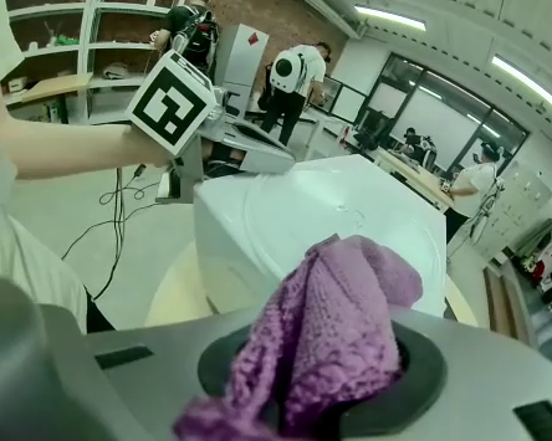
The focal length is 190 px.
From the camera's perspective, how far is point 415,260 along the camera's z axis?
0.708 feet

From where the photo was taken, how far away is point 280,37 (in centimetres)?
264.1

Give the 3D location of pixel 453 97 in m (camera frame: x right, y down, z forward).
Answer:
(3.531, -2.582, 2.263)

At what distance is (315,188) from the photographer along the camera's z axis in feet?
0.898

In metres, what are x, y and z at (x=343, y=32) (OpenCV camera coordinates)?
(1.345, -4.570, 3.071)

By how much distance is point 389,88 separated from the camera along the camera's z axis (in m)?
3.190

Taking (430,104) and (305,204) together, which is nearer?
(305,204)

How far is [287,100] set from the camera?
2141mm

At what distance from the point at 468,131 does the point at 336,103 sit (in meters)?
3.136

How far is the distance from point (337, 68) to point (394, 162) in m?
3.823

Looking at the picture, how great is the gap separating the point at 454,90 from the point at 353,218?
478.0cm

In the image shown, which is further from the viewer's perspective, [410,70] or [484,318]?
[410,70]

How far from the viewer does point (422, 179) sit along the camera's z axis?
1642 millimetres

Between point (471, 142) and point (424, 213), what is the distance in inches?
172.66

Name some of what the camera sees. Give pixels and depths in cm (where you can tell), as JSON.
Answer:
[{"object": "cloth", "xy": [328, 331]}, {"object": "plate", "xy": [297, 210], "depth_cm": 22.5}]

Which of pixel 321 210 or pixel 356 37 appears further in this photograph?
pixel 356 37

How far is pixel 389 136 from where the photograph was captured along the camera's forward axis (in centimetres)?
364.0

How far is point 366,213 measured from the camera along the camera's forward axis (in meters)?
0.266
